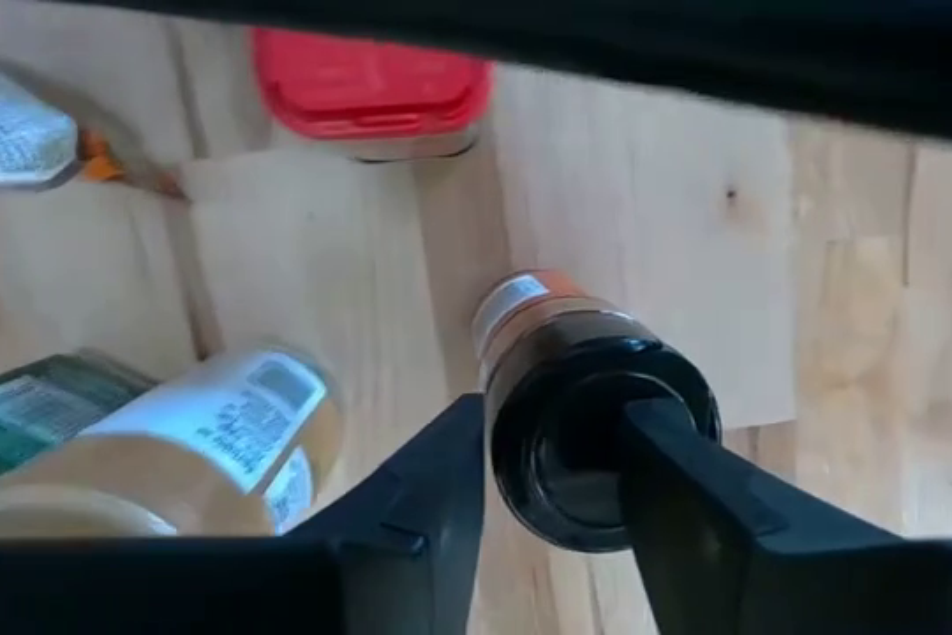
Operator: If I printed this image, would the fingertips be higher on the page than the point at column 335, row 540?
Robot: Yes.
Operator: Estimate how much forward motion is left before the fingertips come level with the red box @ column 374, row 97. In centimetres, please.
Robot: 2.5 centimetres.
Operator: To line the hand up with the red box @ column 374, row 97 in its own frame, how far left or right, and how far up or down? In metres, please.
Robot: Left: 0.034 metres; up: 0.057 metres.
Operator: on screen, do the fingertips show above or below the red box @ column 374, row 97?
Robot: Below.
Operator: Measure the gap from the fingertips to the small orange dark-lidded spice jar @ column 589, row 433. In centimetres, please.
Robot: 0.9 centimetres.
